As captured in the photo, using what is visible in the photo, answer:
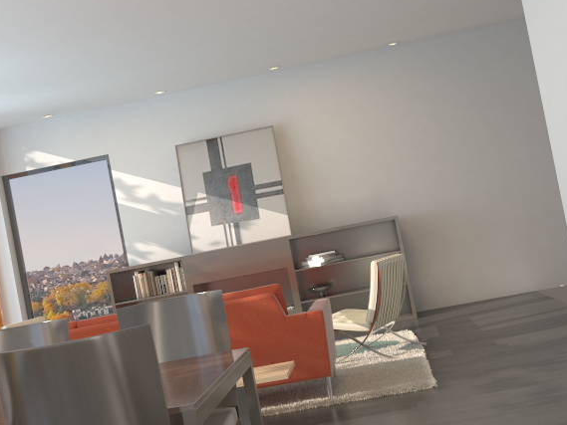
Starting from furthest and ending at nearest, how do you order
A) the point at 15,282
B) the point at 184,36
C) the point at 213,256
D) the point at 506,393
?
the point at 15,282 → the point at 213,256 → the point at 184,36 → the point at 506,393

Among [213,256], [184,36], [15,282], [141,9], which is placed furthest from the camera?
[15,282]

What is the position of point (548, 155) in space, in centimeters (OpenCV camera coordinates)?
(308, -66, 1034)

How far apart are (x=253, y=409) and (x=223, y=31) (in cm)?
525

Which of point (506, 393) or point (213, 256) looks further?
point (213, 256)

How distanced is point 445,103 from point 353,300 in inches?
101

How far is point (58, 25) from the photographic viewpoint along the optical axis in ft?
23.0

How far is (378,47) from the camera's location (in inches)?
410

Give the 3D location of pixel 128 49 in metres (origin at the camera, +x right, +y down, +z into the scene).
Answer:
(-1.45, -1.52, 8.21)

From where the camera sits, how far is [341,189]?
10.6 meters

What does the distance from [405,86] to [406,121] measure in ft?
1.40

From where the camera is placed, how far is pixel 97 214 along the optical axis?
10930 millimetres

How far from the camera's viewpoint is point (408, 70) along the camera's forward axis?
10.5 m

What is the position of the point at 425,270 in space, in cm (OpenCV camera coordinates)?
(167, 68, 1046)

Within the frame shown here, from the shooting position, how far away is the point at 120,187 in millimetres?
10827

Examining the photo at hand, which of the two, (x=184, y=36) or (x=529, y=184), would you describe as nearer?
(x=184, y=36)

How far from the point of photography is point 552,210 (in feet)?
33.9

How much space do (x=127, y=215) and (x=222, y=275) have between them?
162cm

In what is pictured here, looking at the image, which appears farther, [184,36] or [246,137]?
[246,137]

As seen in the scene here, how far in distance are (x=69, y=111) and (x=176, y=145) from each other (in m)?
1.38

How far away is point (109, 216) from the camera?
35.8 ft

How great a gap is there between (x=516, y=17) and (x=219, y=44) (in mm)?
3682

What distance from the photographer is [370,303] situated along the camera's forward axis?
7081 millimetres
